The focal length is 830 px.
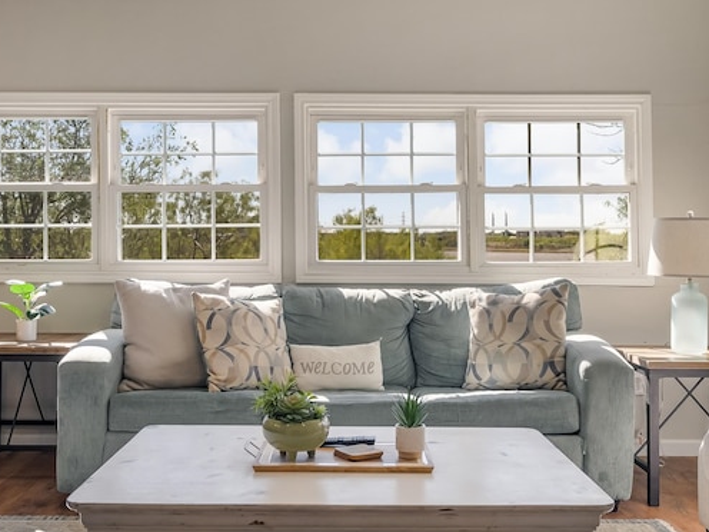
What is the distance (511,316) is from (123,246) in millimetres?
2278

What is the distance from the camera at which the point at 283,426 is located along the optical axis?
2.46 metres

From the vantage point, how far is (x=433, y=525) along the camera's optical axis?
2067 mm

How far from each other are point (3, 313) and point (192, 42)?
1.89 meters

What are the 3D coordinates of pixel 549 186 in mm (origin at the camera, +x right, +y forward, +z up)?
(1126, 4779, 458)

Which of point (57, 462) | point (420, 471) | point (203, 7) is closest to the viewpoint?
point (420, 471)

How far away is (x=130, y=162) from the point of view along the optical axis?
480cm

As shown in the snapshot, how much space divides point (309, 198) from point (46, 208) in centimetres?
153

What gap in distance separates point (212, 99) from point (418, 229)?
1.39 m

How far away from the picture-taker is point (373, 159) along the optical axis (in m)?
4.81

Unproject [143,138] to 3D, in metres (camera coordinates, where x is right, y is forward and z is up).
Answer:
(-1.23, 4.79, 0.75)

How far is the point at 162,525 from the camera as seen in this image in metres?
2.07

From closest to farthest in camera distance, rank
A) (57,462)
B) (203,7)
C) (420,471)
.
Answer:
1. (420,471)
2. (57,462)
3. (203,7)

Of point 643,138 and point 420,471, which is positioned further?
point 643,138

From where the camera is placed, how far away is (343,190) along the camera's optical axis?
478cm

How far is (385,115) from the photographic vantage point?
476 cm

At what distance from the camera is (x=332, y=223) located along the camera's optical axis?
15.8 ft

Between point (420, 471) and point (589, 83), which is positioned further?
point (589, 83)

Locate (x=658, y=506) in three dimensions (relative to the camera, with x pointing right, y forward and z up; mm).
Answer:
(1375, 3768, -1090)

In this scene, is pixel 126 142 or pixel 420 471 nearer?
pixel 420 471

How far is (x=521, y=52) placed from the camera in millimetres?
4707

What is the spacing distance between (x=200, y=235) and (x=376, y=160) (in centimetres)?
111

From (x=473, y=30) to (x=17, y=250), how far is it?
2924 millimetres
